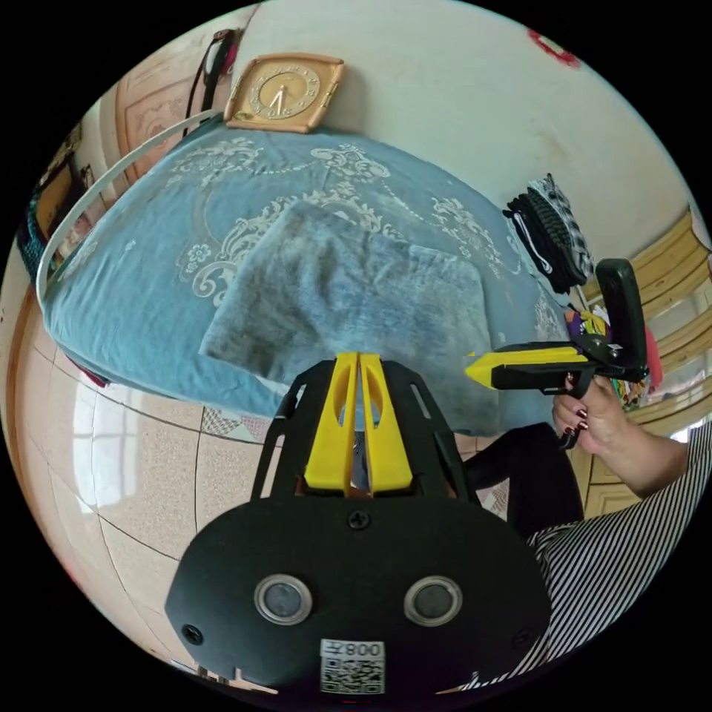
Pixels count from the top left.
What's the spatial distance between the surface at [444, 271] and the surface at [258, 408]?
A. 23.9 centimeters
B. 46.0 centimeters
B
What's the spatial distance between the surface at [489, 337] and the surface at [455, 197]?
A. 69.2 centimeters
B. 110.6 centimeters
A
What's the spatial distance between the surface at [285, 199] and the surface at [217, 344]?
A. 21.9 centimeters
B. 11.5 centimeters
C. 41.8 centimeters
C
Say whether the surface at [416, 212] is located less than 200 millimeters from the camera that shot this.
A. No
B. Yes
A
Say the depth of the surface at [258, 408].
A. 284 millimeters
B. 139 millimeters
A
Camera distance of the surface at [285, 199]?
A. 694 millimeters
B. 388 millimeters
B
